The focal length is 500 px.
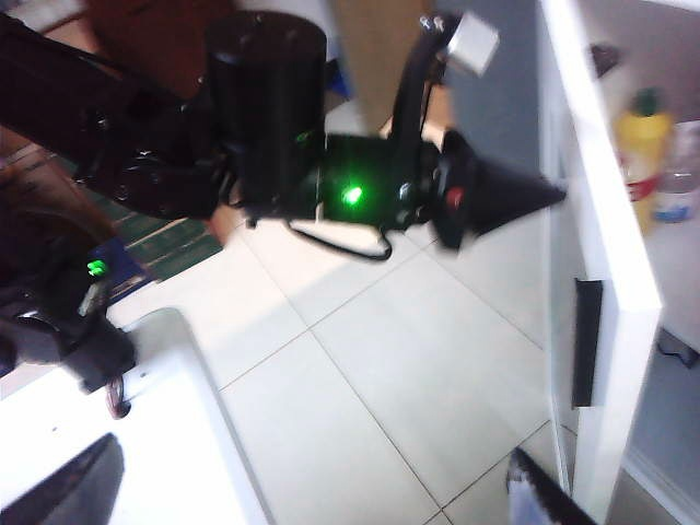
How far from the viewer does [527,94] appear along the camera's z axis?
1319 mm

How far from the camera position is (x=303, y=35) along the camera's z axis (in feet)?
0.805

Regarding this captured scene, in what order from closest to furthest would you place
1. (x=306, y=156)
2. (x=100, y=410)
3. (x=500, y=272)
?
(x=306, y=156)
(x=100, y=410)
(x=500, y=272)

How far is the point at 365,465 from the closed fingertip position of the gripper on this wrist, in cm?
109.1

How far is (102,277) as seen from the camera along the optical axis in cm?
45.2

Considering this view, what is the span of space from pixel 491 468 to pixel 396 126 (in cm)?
93.7

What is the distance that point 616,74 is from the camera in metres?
0.581

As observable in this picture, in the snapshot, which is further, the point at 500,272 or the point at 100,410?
the point at 500,272

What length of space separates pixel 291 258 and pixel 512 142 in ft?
2.491

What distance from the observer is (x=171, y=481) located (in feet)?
1.350

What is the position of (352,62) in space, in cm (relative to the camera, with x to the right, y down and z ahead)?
(-1.2, -67.9, 171.2)

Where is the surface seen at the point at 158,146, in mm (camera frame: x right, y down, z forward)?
(-110, -64, 277)

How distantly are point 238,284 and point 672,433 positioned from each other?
3.918 feet

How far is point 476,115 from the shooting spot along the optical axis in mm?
1387

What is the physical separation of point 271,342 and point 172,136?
116.8 cm

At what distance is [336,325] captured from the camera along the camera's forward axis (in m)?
1.375

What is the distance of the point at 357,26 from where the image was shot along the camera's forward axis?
5.451 ft

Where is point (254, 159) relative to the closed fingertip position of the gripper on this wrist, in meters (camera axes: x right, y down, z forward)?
(-0.046, -0.092, 0.170)

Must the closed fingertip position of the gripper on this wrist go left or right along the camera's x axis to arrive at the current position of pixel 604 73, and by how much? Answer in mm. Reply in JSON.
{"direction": "right", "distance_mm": 287}

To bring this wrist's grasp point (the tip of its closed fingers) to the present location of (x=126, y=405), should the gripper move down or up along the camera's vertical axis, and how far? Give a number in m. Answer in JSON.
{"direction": "down", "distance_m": 0.100}

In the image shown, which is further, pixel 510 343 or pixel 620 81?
pixel 510 343

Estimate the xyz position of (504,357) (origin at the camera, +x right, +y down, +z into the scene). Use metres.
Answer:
(0.353, 0.229, 1.186)

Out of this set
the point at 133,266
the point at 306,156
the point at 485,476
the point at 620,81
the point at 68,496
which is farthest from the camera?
the point at 133,266

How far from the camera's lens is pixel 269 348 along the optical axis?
1386 mm

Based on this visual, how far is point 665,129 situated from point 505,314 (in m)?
0.713

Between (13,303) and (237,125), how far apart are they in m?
0.272

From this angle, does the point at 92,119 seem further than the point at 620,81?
No
